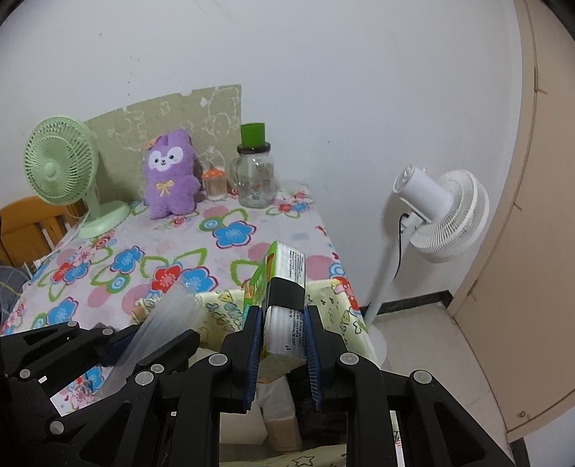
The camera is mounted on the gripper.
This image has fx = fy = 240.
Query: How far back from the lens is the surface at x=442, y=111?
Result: That's 57.2 centimetres.
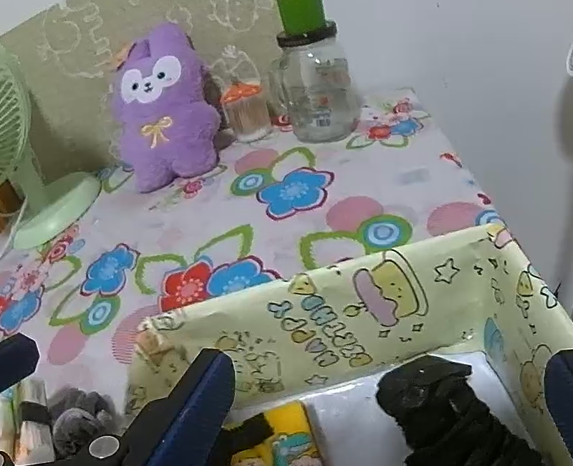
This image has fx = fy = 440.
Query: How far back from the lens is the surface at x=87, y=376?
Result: That's 33.8 centimetres.
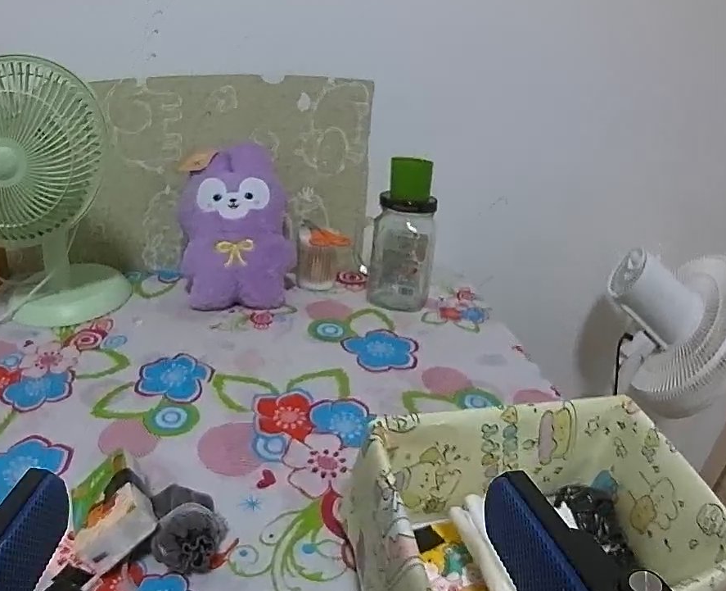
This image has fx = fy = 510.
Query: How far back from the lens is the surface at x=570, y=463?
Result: That's 31.4 centimetres.
